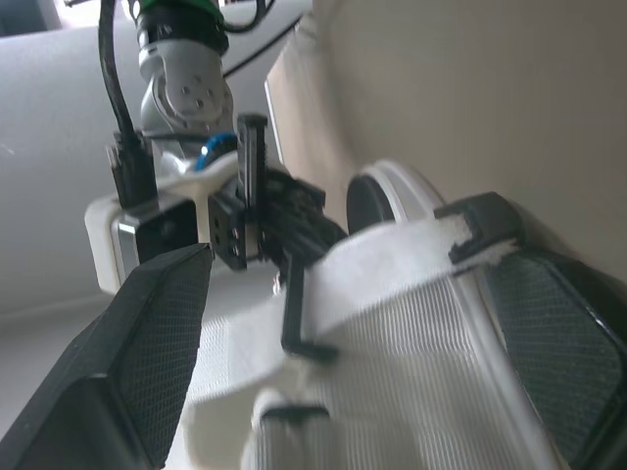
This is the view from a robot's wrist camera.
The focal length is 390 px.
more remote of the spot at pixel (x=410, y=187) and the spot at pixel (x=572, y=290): spot at pixel (x=410, y=187)
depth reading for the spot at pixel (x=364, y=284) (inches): 4.6
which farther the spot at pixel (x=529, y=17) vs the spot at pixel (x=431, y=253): spot at pixel (x=431, y=253)
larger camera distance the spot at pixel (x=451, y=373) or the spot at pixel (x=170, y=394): spot at pixel (x=451, y=373)
